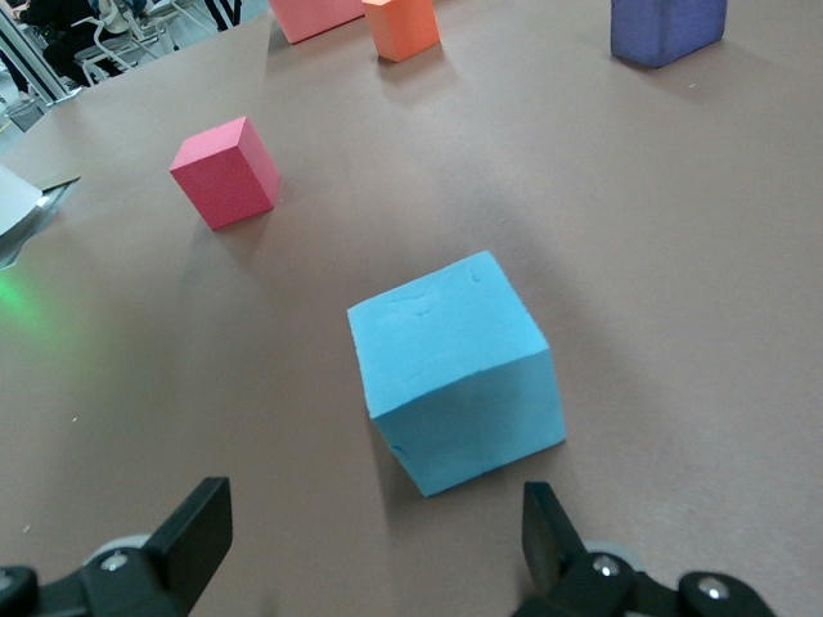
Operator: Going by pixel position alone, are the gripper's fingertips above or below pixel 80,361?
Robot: The gripper's fingertips appear below pixel 80,361 in the photo.
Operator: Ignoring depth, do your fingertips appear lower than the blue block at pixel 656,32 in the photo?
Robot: Yes.
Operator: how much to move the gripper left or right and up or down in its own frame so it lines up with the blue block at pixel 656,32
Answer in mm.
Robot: It's 193 mm to the right and 242 mm up in the gripper's frame.
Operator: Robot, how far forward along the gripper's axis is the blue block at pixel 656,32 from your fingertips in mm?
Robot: About 232 mm, forward only.
